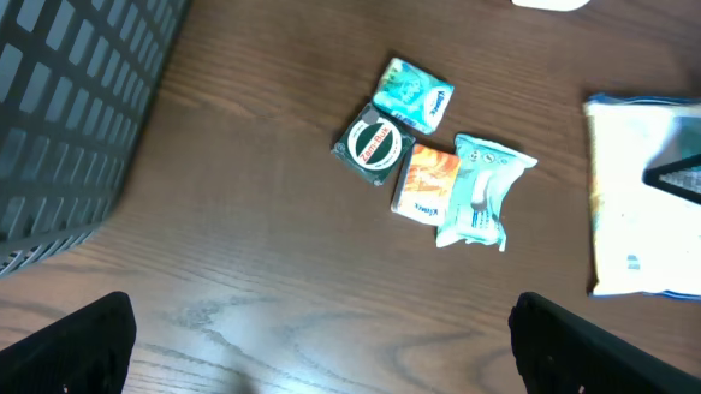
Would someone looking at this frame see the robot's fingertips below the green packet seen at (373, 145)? Yep.
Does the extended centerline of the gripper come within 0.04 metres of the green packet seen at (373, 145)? Nope.
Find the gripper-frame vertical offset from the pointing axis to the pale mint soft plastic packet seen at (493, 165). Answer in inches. 4 inches down.
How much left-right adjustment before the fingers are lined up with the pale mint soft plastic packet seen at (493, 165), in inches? 7 inches right.
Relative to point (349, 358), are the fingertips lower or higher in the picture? Higher.
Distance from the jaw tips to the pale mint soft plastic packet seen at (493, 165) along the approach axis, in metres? 0.29 metres.
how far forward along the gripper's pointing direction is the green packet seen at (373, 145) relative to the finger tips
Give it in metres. 0.31 metres.
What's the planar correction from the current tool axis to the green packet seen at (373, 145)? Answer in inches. 2 inches right / 3 inches down.
